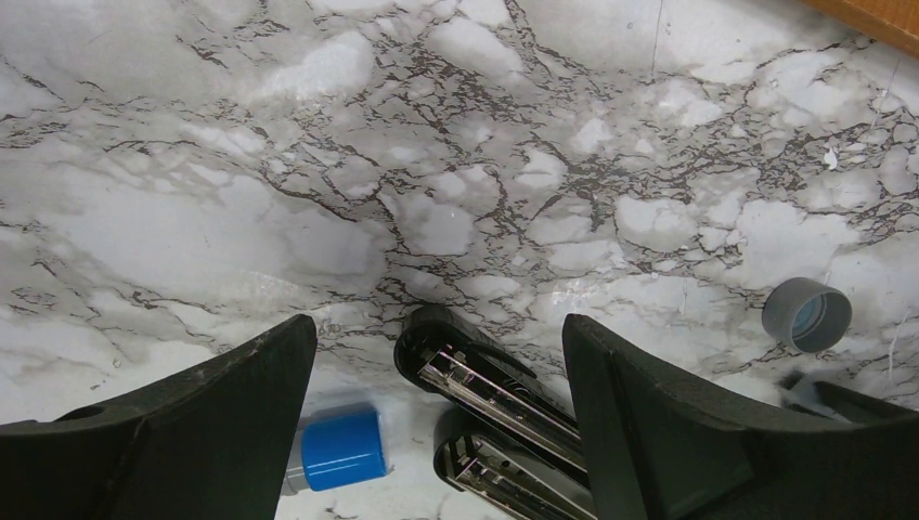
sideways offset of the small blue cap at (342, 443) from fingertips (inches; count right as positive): -1.6
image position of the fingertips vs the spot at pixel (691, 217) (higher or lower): lower
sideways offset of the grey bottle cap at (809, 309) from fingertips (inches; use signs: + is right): 6.8
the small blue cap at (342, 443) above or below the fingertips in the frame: below
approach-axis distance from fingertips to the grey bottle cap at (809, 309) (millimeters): 44
